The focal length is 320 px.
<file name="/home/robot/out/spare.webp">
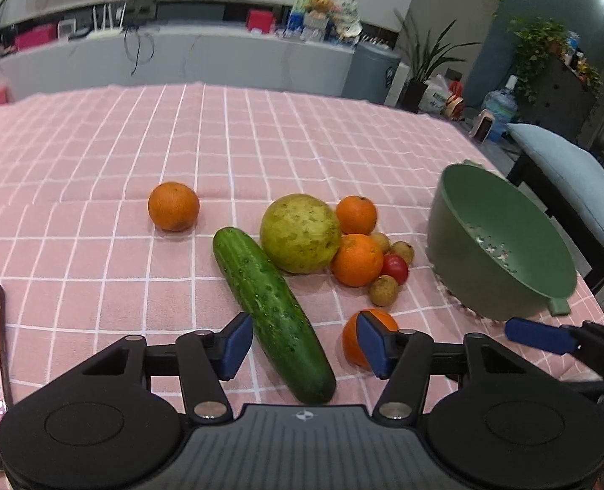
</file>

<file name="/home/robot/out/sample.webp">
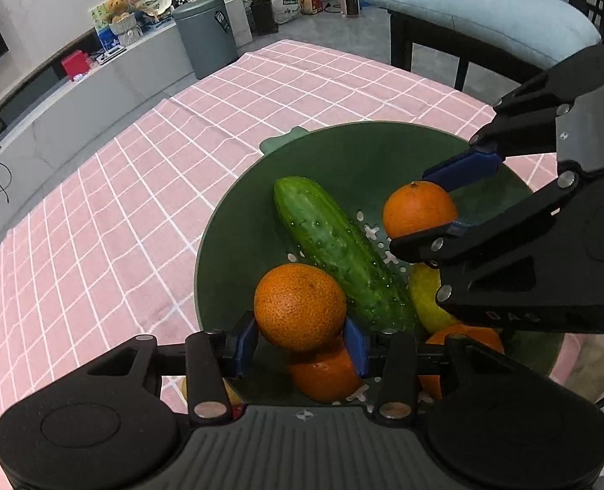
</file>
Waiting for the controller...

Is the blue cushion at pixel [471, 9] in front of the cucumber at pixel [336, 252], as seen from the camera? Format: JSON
{"estimate": false}

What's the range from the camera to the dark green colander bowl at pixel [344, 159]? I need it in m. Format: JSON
{"estimate_m": 0.212}

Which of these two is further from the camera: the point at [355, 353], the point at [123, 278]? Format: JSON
{"estimate": "point at [123, 278]"}

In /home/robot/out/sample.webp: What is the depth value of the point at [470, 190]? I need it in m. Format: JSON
{"estimate_m": 0.187}

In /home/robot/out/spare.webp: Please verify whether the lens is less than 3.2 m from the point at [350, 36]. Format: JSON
{"estimate": true}

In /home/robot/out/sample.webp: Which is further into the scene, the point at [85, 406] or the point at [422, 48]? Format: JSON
{"estimate": "point at [422, 48]"}

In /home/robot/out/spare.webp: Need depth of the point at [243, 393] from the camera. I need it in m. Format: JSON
{"estimate_m": 0.191}

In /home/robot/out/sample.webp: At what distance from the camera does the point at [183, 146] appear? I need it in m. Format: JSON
{"estimate_m": 0.351}

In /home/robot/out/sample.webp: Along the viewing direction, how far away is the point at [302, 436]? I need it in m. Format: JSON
{"estimate_m": 0.052}

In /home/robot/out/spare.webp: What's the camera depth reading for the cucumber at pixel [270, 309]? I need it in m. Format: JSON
{"estimate_m": 0.201}

